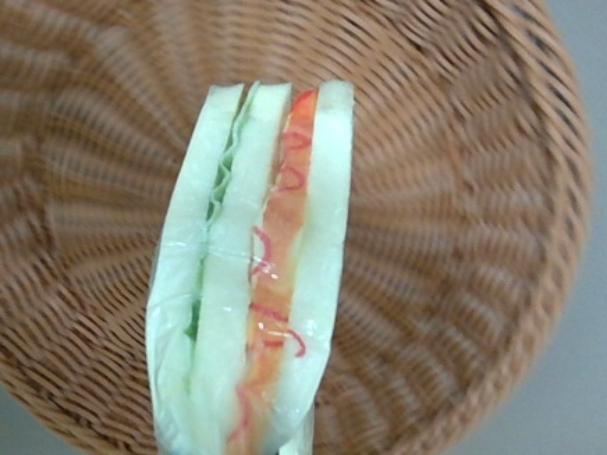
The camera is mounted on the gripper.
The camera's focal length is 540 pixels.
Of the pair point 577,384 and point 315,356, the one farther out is point 577,384.
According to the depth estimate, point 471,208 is twenty-seven centimetres from the camera.
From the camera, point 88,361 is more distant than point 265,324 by fifteen centimetres.
